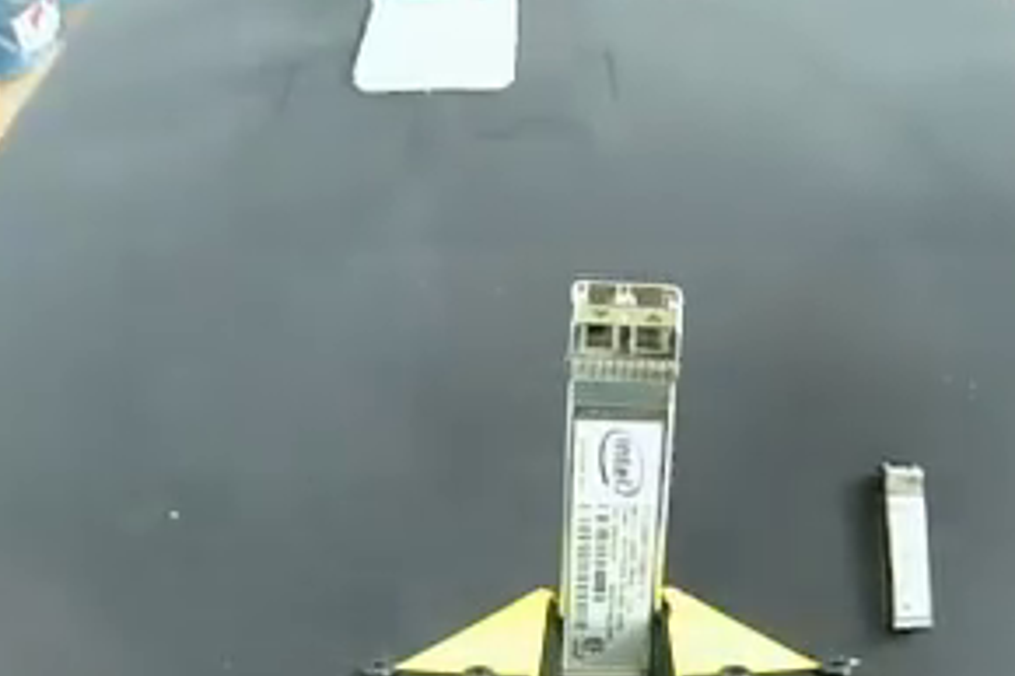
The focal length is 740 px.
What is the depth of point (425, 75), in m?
0.341
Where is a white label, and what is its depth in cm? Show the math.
Pixel: (614, 453)
Endpoints: (568, 543), (655, 549)
Size in the image = sqrt((655 - 568)^2 + (549 - 543)^2) = 87 px
Actual size: about 1.2 cm
Distance from the camera = focal length * actual size / size in the image = 740 * 1.2 / 87 = 10.2 cm
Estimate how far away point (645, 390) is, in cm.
9.8
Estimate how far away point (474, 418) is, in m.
0.244
